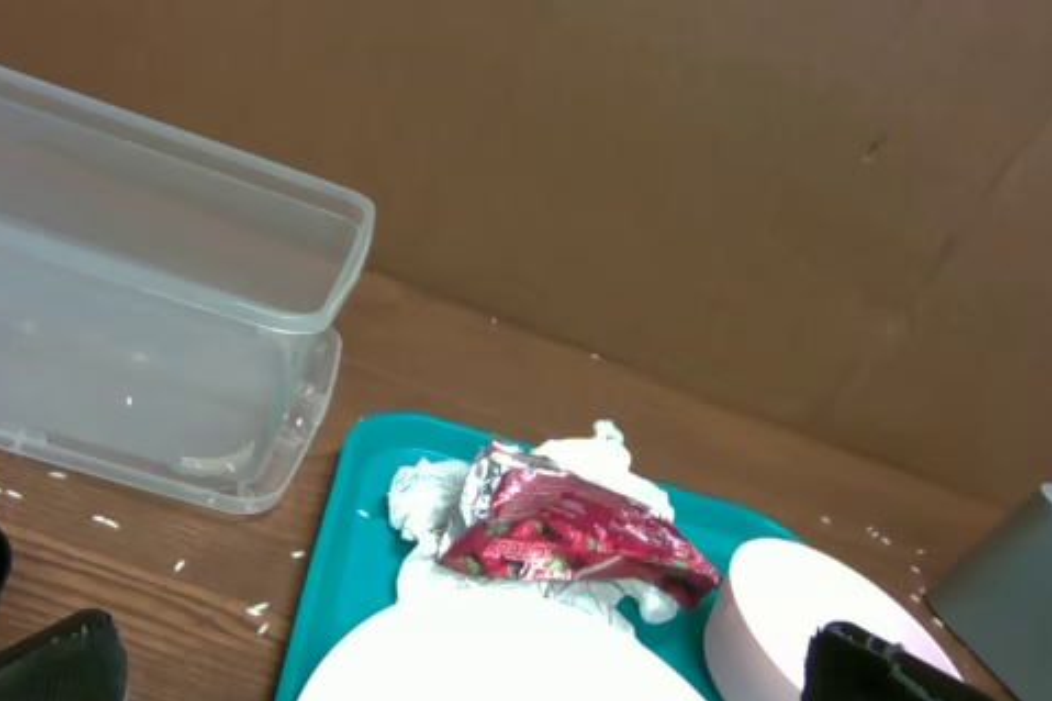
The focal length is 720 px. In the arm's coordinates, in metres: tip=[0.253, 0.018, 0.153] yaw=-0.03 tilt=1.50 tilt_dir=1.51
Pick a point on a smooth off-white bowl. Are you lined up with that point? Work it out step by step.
Smooth off-white bowl: at (789, 592)
Going straight down, the gripper lands: below the image
Error right in the image ≈ 0.202 m
Error up in the image ≈ 0.178 m
Image right, in the arm's axes = (cos(yaw), sin(yaw)) = (cos(-0.03), sin(-0.03)) = (1.000, -0.030)
Image up, in the arm's axes = (-sin(yaw), cos(yaw)) = (0.030, 1.000)
Move = error right · image right + error up · image up = 0.202 · (1.000, -0.030) + 0.178 · (0.030, 1.000) = (0.207, 0.172) m
New position = tip + move = (0.253, 0.018) + (0.207, 0.172) = (0.460, 0.190) m
Distance to move = √(0.207² + 0.172²) = 0.269 m
Lined up (within 0.02 m)? 0.269 ≥ 0.02, so no
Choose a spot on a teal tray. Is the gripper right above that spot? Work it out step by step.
Teal tray: at (361, 550)
Going straight down, the gripper lands: below the image
Error right in the image ≈ 0.006 m
Error up in the image ≈ 0.185 m
Image right, in the arm's axes = (cos(yaw), sin(yaw)) = (cos(-0.03), sin(-0.03)) = (1.000, -0.030)
Image up, in the arm's axes = (-sin(yaw), cos(yaw)) = (0.030, 1.000)
Move = error right · image right + error up · image up = 0.006 · (1.000, -0.030) + 0.185 · (0.030, 1.000) = (0.012, 0.185) m
New position = tip + move = (0.253, 0.018) + (0.012, 0.185) = (0.265, 0.203) m
Distance to move = √(0.012² + 0.185²) = 0.185 m
Lined up (within 0.02 m)? 0.185 ≥ 0.02, so no
